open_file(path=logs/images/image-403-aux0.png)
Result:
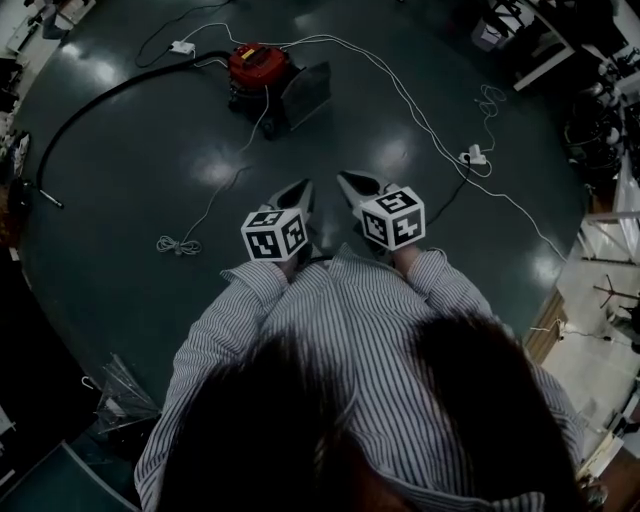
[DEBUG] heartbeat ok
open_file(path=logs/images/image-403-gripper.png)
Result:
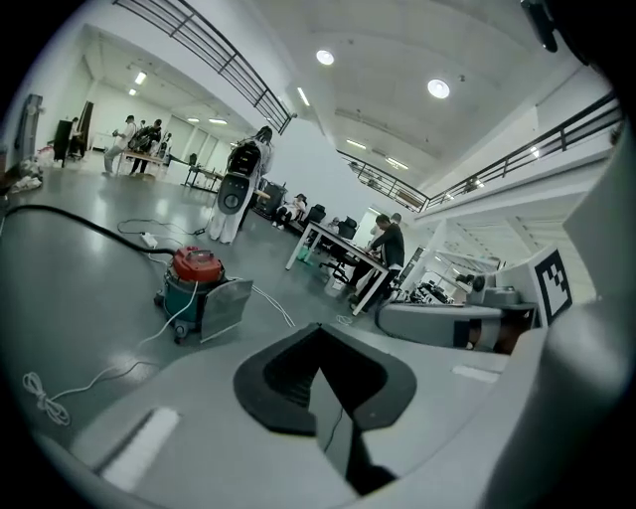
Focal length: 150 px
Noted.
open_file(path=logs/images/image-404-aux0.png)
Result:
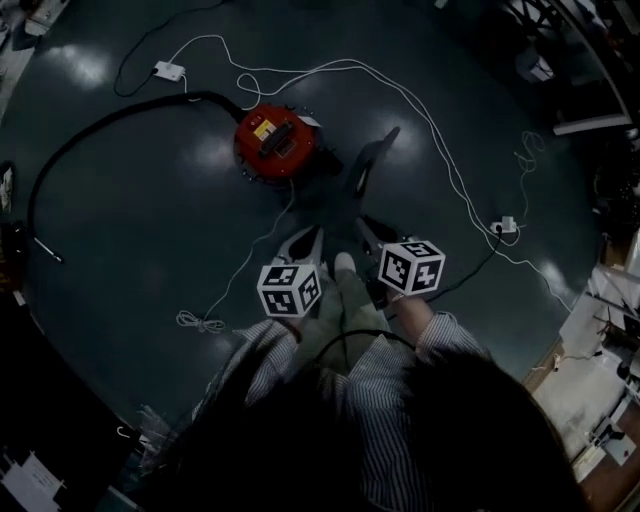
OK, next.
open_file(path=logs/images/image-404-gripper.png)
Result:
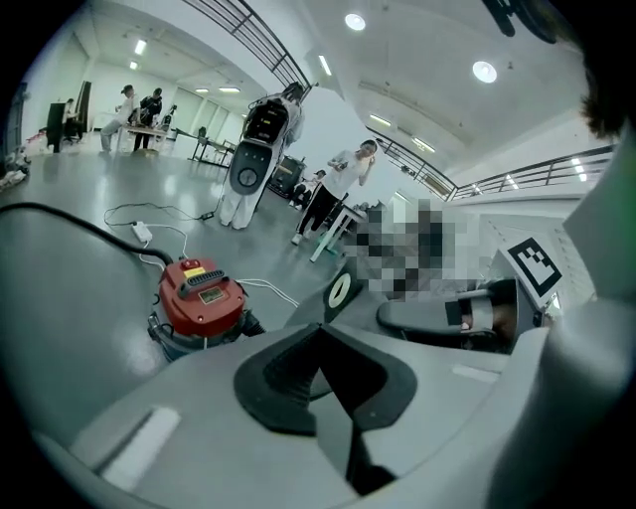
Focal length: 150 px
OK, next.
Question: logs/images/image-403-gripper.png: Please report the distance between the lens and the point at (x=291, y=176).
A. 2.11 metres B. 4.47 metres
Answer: B

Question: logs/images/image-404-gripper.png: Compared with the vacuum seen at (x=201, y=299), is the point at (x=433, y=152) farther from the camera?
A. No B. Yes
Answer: B

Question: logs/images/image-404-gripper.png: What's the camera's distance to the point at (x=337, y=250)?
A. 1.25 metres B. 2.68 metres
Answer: B

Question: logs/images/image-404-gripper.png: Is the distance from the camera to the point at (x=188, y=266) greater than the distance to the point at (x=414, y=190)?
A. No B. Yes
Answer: A

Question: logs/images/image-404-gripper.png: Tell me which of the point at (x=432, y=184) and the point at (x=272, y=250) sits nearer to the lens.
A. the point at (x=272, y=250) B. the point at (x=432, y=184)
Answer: A

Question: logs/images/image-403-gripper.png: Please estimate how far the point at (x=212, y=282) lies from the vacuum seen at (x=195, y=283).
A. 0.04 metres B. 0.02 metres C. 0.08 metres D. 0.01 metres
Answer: C

